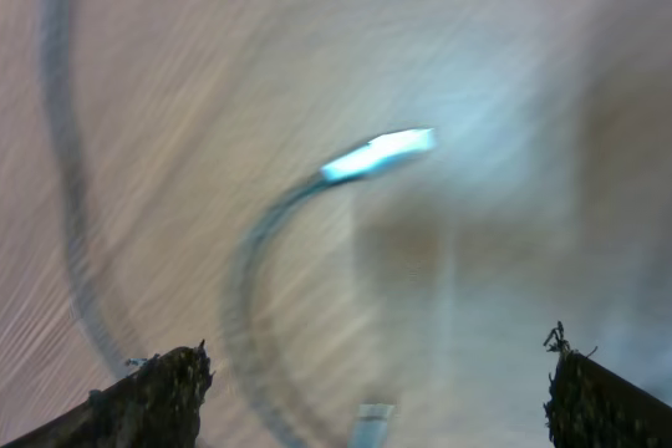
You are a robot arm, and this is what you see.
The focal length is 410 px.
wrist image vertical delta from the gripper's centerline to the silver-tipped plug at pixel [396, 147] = up by 35 millimetres
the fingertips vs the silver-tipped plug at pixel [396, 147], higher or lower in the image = lower
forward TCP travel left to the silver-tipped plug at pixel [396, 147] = 74 millimetres
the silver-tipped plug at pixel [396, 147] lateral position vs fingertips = right by 4 millimetres
